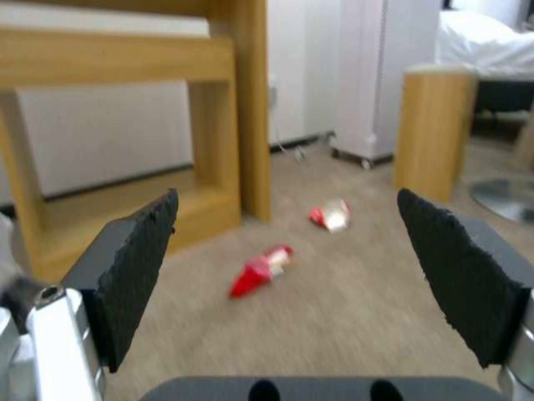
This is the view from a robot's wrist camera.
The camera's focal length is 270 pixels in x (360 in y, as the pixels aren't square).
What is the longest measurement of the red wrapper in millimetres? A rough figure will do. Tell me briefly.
I'd guess 224 mm.
